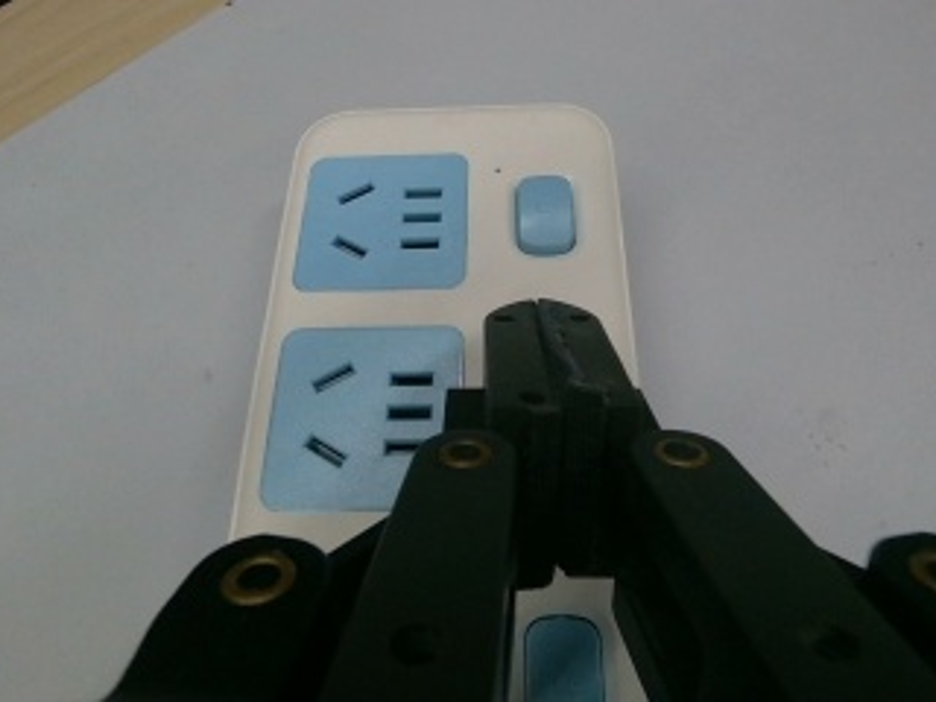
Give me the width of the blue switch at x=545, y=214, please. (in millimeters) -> 12 millimeters.
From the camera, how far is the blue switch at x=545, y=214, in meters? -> 0.13 meters.
